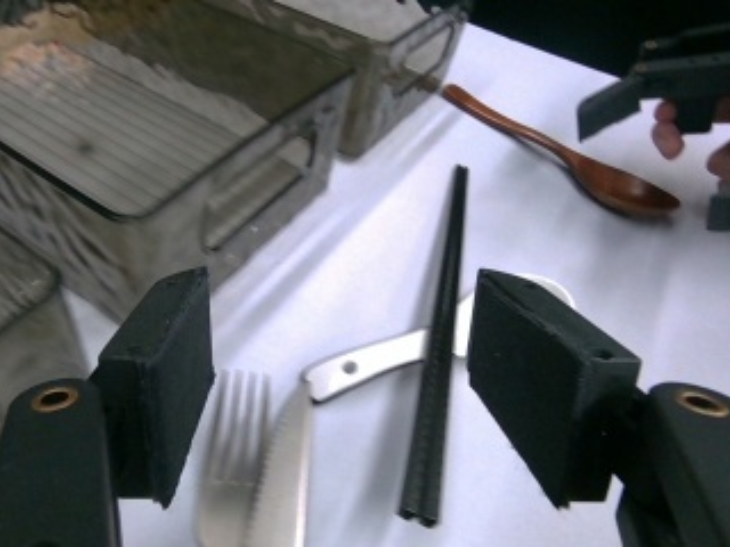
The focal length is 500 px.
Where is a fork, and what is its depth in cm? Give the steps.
Pixel: (240, 422)
Opposite edges: (208, 455), (258, 463)
Span in pixels = sqrt((258 - 208)^2 + (463 - 455)^2) = 51 px
True span: about 1.9 cm
Distance = focal length * true span / span in pixels = 500 * 1.9 / 51 = 18.6 cm
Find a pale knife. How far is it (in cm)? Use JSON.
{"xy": [277, 518], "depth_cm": 17.3}
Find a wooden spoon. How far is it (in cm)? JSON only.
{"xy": [619, 190], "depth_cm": 32.0}
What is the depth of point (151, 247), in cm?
17.3
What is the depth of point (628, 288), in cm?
28.1
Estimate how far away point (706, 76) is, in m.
0.266
